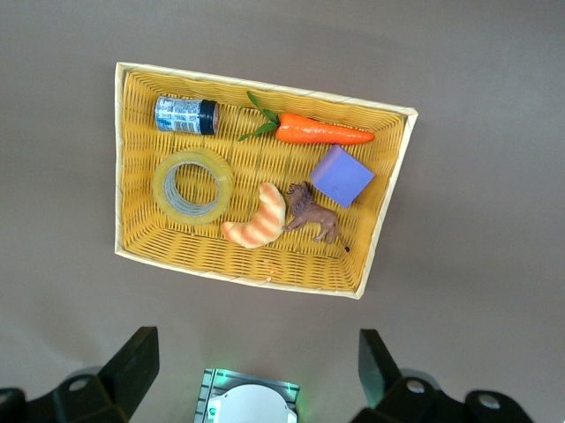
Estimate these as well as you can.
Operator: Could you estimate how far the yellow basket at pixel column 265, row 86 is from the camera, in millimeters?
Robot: It's roughly 429 mm from the lens.
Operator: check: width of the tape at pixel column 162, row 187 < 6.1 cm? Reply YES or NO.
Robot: NO
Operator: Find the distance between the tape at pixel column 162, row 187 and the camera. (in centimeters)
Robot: I'd say 48.8 cm.
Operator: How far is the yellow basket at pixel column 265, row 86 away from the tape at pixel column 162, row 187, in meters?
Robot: Roughly 0.202 m.
